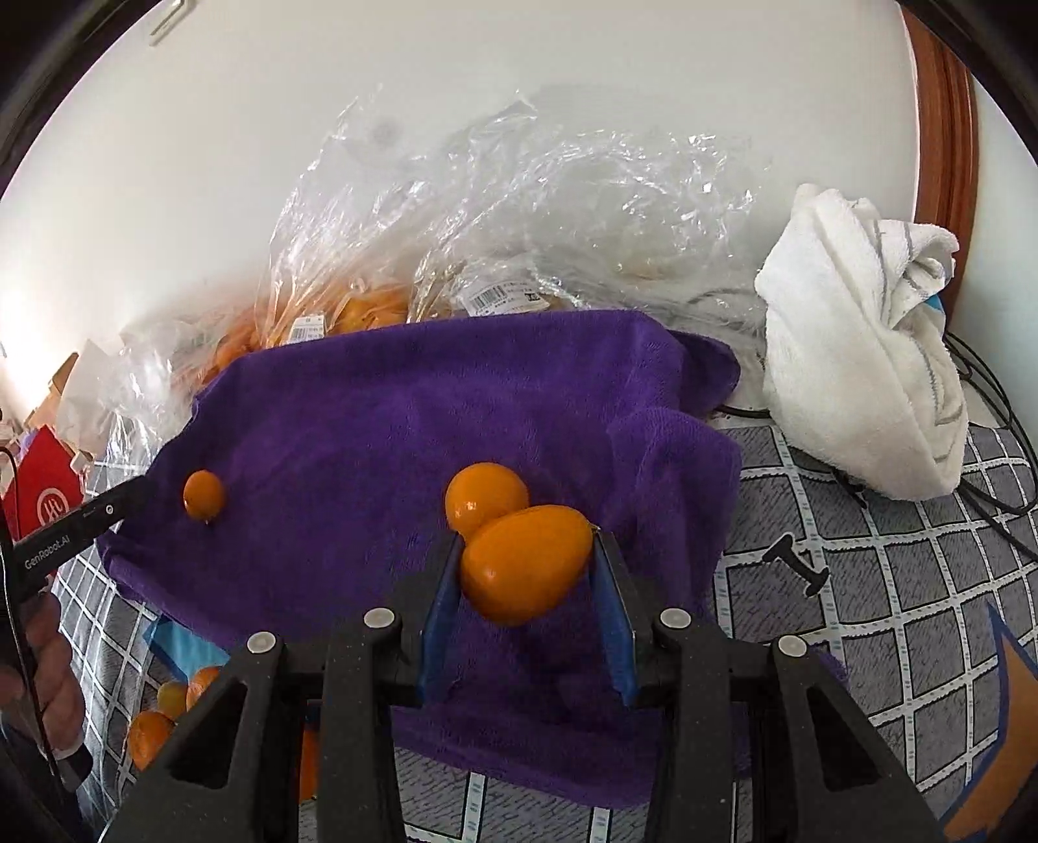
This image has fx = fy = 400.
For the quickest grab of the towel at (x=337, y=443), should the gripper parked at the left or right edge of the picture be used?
left
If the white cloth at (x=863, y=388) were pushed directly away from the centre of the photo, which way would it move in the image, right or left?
right
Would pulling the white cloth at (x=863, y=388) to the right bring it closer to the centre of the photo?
no
